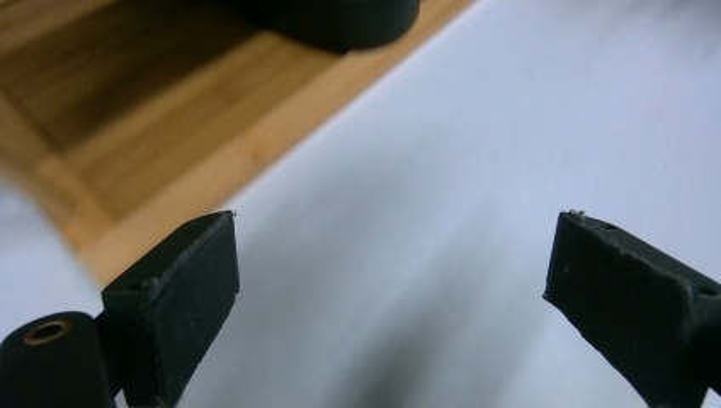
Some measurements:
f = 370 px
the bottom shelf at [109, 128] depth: 18.6 centimetres
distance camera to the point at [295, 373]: 14.0 centimetres
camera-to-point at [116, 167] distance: 17.5 centimetres
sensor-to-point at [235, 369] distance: 14.0 centimetres
